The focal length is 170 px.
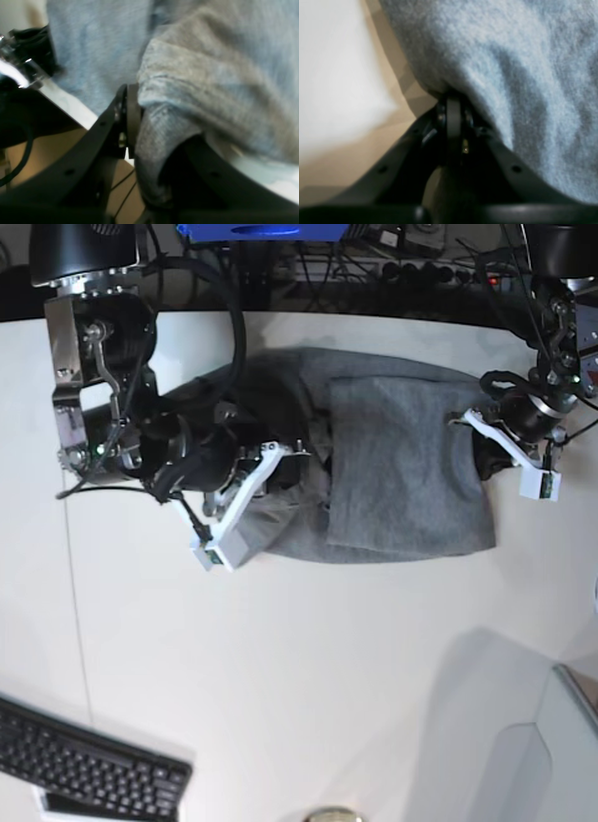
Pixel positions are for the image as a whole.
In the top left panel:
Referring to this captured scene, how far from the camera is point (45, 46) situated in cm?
23.9

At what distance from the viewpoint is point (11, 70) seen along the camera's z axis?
219 millimetres

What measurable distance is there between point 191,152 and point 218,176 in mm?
15

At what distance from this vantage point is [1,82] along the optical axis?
23.0 cm

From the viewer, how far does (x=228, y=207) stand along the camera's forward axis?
4.7 centimetres

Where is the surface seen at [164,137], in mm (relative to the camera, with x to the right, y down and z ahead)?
(7, 11, 78)

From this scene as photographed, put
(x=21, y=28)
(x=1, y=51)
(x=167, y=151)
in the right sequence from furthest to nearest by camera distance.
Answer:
(x=21, y=28) → (x=1, y=51) → (x=167, y=151)

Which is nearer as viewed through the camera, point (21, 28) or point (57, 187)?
point (57, 187)

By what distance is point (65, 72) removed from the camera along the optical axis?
0.836ft

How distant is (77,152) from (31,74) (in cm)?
22.8

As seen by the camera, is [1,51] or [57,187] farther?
[1,51]

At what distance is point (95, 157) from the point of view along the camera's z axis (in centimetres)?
6.4

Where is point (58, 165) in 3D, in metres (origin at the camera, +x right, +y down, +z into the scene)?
(-0.033, 0.019, 0.060)

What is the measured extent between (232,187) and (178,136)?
0.03m

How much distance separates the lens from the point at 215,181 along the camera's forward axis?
56mm

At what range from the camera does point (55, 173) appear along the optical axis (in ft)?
0.18

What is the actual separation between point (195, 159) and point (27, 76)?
0.26 m
